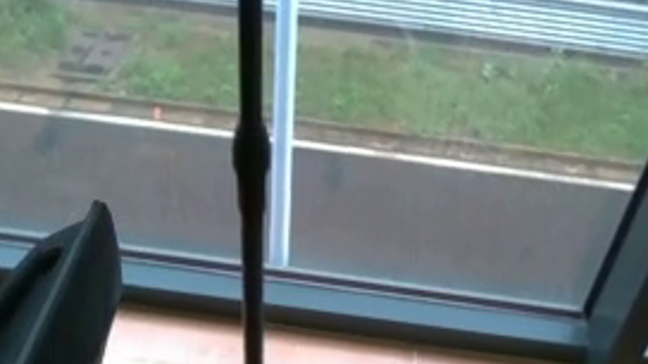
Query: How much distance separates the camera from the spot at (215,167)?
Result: In this image, the depth of the spot at (215,167) is roughly 5.2 feet.
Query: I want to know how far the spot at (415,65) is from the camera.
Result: The spot at (415,65) sits 4.7 feet from the camera.
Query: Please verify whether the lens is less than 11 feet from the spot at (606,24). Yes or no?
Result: yes
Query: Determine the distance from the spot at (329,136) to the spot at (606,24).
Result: The straight-line distance between the spot at (329,136) and the spot at (606,24) is 1.8 feet.
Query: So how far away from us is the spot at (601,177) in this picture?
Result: From where the picture was taken, the spot at (601,177) is about 5.0 feet away.
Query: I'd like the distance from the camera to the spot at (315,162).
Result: The spot at (315,162) has a depth from the camera of 5.1 feet.
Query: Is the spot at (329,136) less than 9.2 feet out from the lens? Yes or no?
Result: yes
